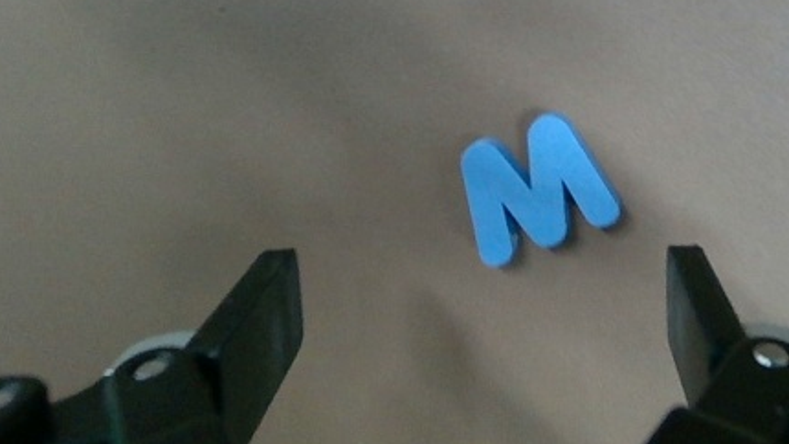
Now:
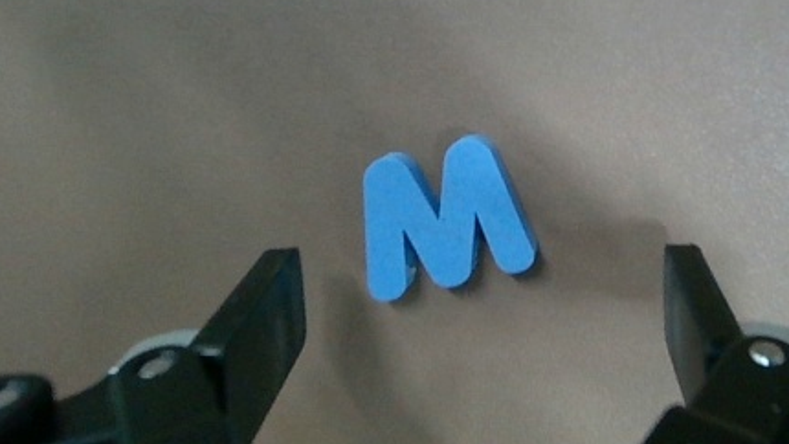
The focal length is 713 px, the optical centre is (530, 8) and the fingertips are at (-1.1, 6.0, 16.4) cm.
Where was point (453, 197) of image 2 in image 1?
[540, 168]
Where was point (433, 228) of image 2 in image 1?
[528, 197]
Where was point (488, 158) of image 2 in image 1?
[566, 131]
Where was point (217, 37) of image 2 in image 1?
[315, 59]
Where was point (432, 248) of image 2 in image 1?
[529, 215]
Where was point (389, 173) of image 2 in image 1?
[482, 156]
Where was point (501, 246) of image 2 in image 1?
[589, 205]
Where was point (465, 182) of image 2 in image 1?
[548, 154]
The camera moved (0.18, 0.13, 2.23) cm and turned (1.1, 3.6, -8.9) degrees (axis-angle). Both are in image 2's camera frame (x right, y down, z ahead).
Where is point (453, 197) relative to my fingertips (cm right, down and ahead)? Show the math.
In image 1: (540, 168)
Lens distortion: small
With the camera's turn undone = (540, 168) rotated by (-1.1, -3.6, 8.9) degrees = (469, 179)
Parallax in y = 179 - 197 = -18 px
Pixels from centre = 179 - 8 = 171 px
Depth = (focal length · move down - pixels from centre · move ahead) / parallax = (713 · 0.13 - 171 · 2.23) / (-18) = (92.69 - 381.33) / (-18) = -288.64 / (-18) = 16.0 cm
Right of the camera = (x - centre x) · depth / focal length = (453 - 530) · 16.0 / 713 = -1.7 cm
Down from the camera = (y - centre y) · depth / focal length = (197 - 8) · 16.0 / 713 = 4.2 cm
From the fingertips = (right, down, depth) - fingertips = (-1.7, 4.2, 16.0) - (-1.1, 6.0, 16.4) = (-0.6, -1.8, -0.4) cm
Is that point where the fingertips would close? maybe
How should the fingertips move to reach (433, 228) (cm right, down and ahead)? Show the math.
In image 1: (528, 197)
Lens distortion: small
With the camera's turn undone = (528, 197) rotated by (-1.1, -3.6, 8.9) degrees = (453, 206)
Parallax in y = 206 - 228 = -22 px
Pixels from centre = 206 - 8 = 198 px
Depth = (focal length · move down - pixels from centre · move ahead) / parallax = (713 · 0.13 - 198 · 2.23) / (-22) = (92.69 - 441.54) / (-22) = -348.85 / (-22) = 15.9 cm
Right of the camera = (x - centre x) · depth / focal length = (433 - 530) · 15.9 / 713 = -2.2 cm
Down from the camera = (y - centre y) · depth / focal length = (228 - 8) · 15.9 / 713 = 4.9 cm
From the fingertips = (right, down, depth) - fingertips = (-2.2, 4.9, 15.9) - (-1.1, 6.0, 16.4) = (-1.1, -1.1, -0.5) cm
Is that point where the fingertips would close? maybe
